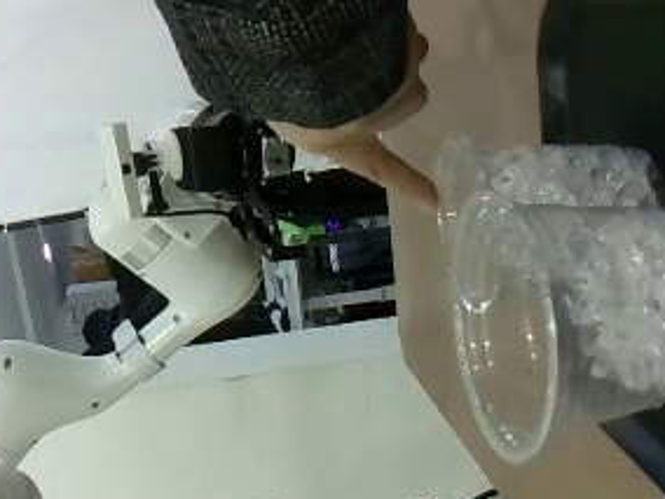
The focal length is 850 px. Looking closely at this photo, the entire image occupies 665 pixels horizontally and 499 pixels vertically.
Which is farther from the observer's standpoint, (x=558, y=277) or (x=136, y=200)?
(x=136, y=200)

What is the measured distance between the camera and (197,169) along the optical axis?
63.8 cm

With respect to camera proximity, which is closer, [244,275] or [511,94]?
[511,94]

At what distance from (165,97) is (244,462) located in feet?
3.473

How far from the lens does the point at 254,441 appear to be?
1871 mm

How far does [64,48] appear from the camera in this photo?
2.238 metres

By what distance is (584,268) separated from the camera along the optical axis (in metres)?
0.259

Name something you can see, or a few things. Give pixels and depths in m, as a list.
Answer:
- cups (663, 301): 0.264 m

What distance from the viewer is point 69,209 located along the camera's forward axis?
7.606 ft

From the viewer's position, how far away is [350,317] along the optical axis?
124.24 inches

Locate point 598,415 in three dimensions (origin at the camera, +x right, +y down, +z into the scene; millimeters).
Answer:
(91, 53, 269)

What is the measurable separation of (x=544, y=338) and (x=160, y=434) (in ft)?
5.473

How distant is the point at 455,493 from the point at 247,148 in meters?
1.556

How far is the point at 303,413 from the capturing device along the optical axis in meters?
1.879

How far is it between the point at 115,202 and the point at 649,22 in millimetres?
418

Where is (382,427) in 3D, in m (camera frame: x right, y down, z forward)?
(0.123, 0.412, 1.921)

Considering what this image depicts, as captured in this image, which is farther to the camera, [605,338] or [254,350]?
[254,350]

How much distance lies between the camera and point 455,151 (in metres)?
0.447
